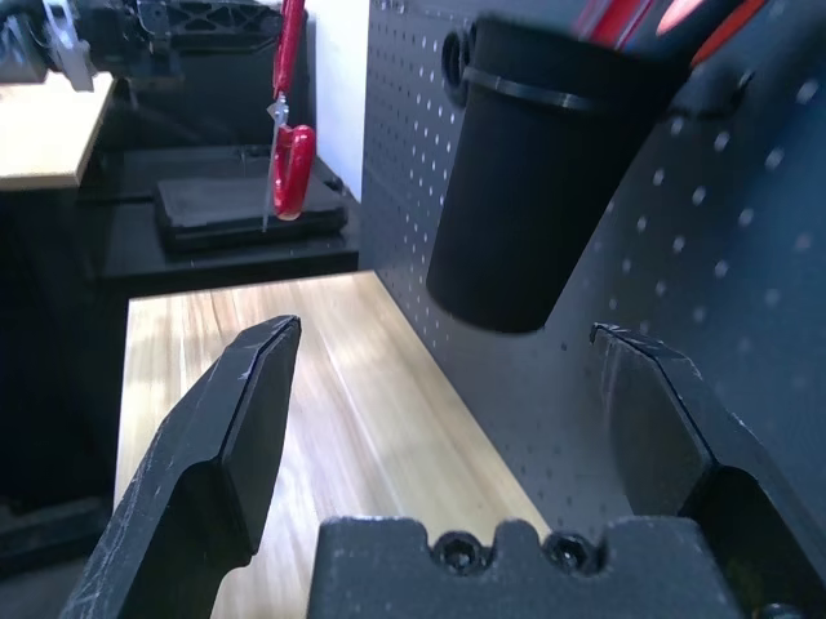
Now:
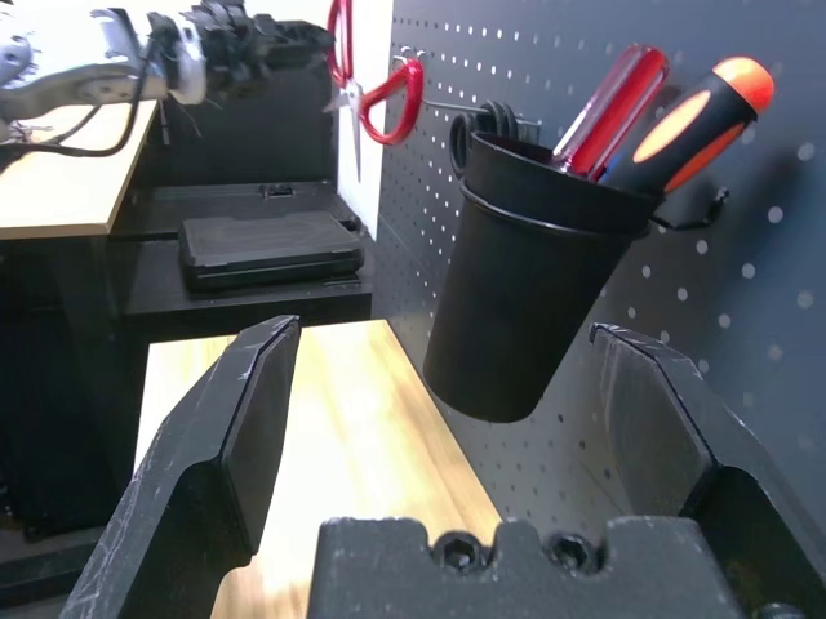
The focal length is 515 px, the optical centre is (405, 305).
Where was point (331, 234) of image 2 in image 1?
[312, 192]
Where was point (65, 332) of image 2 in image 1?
[38, 297]
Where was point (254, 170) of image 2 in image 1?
[229, 132]
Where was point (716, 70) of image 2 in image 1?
out of view
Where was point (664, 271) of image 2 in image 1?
[678, 173]
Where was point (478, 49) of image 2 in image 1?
out of view
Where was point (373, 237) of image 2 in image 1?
[356, 194]
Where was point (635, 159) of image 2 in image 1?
[659, 29]
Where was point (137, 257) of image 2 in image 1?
[110, 220]
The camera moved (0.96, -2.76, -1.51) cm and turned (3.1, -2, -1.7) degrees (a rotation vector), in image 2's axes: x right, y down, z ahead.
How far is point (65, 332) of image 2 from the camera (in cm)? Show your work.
In image 1: (38, 297)
Lens distortion: small
Corrected for the turn = (38, 297) rotated by (-3.1, 2, 1.7) degrees = (64, 314)
Parallax in y = 314 − 332 = -18 px
Pixels from centre = 314 − 305 = 9 px
Depth = (focal length × move down − pixels from centre × move ahead) / parallax = (515 × (-2.76) − 9 × (-1.51)) / (-18) = (-1421.4 − (-13.59)) / (-18) = -1407.81 / (-18) = 78.2 cm
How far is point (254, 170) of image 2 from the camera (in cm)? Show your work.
In image 1: (229, 132)
Lens distortion: small
Corrected for the turn = (229, 132) rotated by (-3.1, 2, 1.7) degrees = (256, 159)
Parallax in y = 159 − 170 = -11 px
Pixels from centre = 159 − 305 = -146 px
Depth = (focal length × move down − pixels from centre × move ahead) / parallax = (515 × (-2.76) − (-146) × (-1.51)) / (-11) = (-1421.4 − 220.46) / (-11) = -1641.86 / (-11) = 149.3 cm
